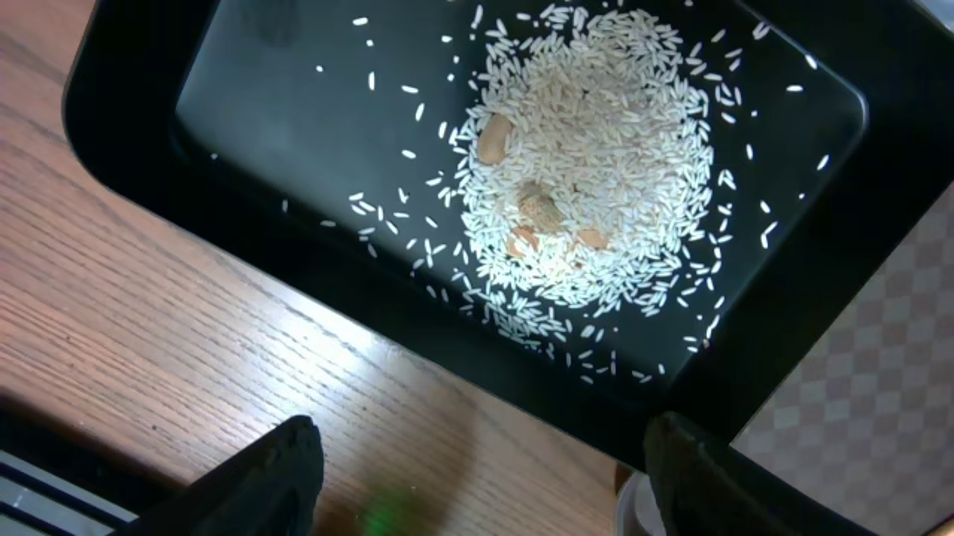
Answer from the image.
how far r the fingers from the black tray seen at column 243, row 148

Something like 162 mm.

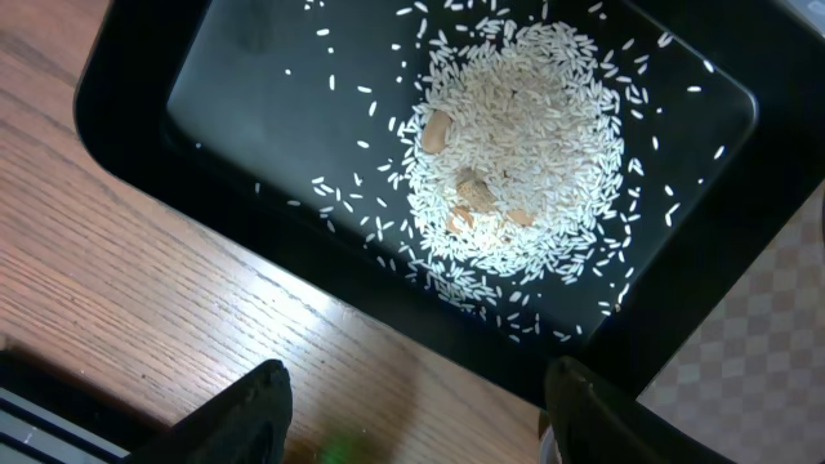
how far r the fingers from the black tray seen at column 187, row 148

Something like 170 mm.

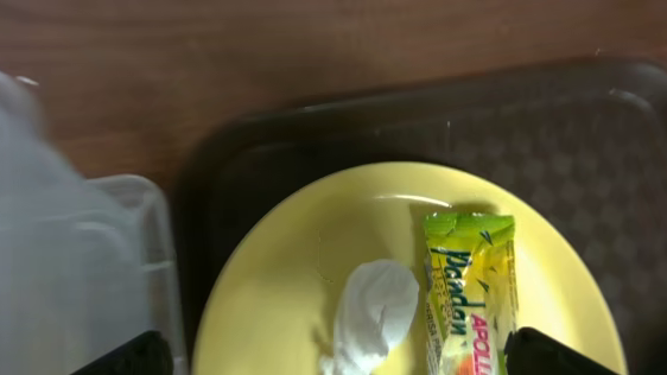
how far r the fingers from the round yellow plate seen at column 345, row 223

Something like 102 mm.

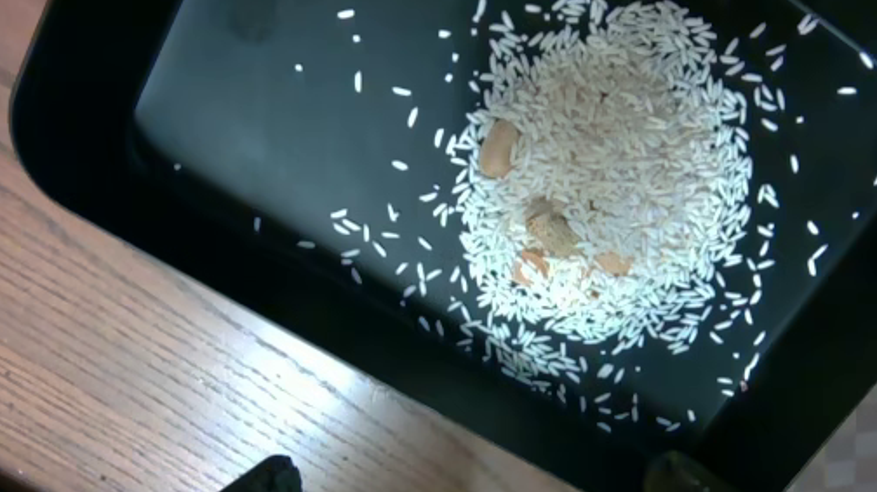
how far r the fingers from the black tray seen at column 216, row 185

Something like 157 mm.

